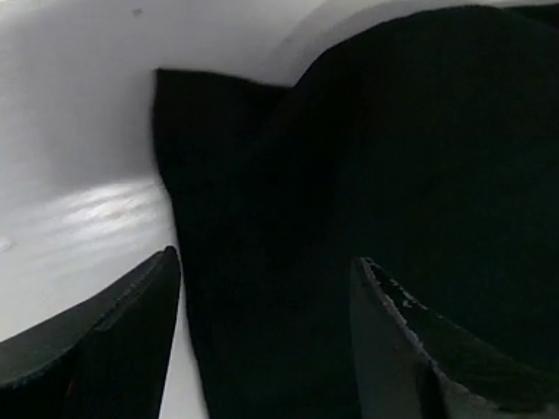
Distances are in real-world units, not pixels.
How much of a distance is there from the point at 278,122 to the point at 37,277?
90 millimetres

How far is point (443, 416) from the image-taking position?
6.2 cm

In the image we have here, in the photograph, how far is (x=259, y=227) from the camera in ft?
0.624

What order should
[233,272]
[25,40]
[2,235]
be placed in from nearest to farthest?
[25,40]
[2,235]
[233,272]

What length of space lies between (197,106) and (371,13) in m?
0.060

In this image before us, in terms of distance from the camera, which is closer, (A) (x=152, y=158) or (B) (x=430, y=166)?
(A) (x=152, y=158)

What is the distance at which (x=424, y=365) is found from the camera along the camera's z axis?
0.079 m

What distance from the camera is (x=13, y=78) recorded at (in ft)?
0.511

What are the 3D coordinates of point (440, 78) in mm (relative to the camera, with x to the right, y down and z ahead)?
(51, -42, 182)

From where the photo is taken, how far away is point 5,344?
88 mm

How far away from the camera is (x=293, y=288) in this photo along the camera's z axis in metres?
0.202

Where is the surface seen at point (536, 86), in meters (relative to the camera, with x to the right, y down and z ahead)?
(0.087, -0.042, 0.192)

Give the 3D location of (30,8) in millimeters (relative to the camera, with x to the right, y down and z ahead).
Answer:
(-65, -53, 149)

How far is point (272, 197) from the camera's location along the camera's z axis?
0.613ft

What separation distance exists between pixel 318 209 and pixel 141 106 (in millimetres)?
65

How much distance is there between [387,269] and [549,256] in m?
0.070

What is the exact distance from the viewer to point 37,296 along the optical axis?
0.186 metres

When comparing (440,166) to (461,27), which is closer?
(461,27)

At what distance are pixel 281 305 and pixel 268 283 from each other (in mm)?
11

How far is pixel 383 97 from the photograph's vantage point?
0.587ft

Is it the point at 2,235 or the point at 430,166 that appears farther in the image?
the point at 430,166

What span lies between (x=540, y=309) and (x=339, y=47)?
141mm

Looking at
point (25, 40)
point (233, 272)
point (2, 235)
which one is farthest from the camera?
point (233, 272)
